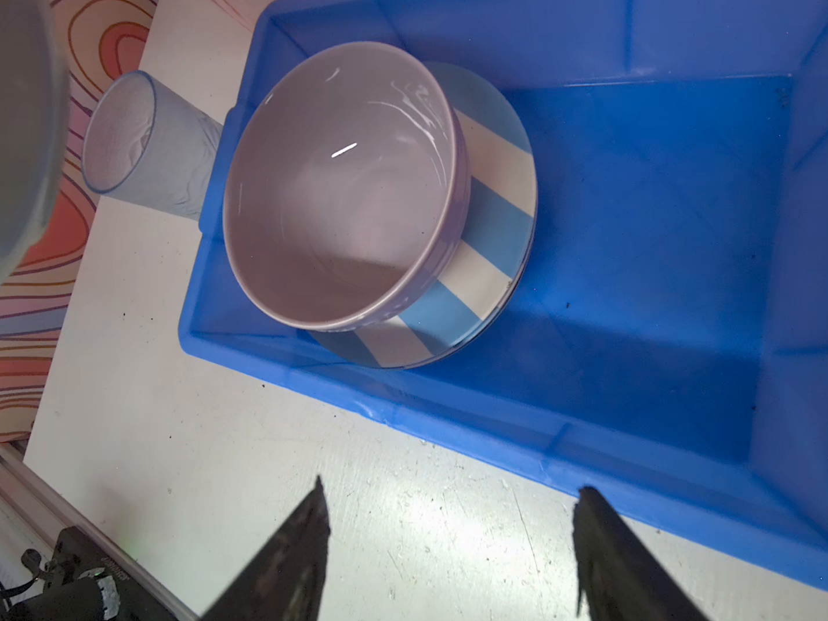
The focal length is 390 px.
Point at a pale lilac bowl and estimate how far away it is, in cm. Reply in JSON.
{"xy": [347, 184], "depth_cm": 28.2}
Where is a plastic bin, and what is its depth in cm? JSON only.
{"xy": [730, 90], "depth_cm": 24.1}
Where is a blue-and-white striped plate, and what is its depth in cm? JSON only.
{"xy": [467, 296], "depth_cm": 24.1}
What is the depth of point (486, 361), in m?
0.273
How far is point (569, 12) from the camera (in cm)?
22.2
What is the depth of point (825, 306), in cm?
15.9
